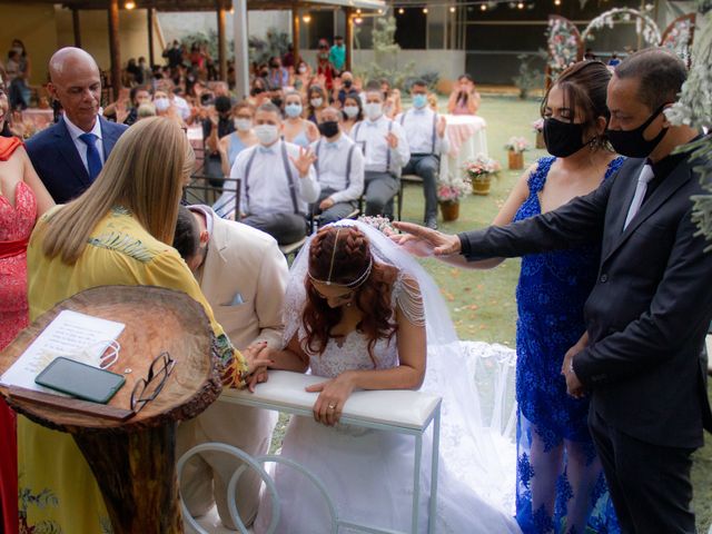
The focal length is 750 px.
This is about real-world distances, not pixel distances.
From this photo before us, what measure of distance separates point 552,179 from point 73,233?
5.70 ft

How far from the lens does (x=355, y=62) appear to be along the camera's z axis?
3159 centimetres

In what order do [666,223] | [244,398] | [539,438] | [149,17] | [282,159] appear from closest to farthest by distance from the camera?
[666,223] < [244,398] < [539,438] < [282,159] < [149,17]

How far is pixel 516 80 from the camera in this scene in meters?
28.2

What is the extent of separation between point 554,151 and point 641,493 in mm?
1206

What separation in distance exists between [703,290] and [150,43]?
21745 mm

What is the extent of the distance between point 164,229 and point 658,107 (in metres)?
1.43

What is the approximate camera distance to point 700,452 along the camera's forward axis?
3996 millimetres

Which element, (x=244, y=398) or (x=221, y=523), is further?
(x=221, y=523)

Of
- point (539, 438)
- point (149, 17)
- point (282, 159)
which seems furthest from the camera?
point (149, 17)

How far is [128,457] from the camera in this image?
1.85 meters

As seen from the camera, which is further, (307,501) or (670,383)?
(307,501)

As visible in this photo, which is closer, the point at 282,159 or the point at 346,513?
the point at 346,513

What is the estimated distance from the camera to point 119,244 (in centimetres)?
199

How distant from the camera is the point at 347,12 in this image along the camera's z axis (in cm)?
2009

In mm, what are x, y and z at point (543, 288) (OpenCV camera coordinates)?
(695, 80, 2787)

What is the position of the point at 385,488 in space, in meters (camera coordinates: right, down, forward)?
(0.10, 0.79, 2.67)

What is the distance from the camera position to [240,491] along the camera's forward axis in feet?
9.74

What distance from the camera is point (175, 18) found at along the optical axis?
92.1 feet

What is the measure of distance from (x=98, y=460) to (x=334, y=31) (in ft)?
106

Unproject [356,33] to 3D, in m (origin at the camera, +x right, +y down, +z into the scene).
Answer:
(0.02, -10.00, 32.25)

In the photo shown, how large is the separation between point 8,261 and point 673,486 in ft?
7.81

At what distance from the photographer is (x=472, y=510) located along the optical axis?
2.88 metres
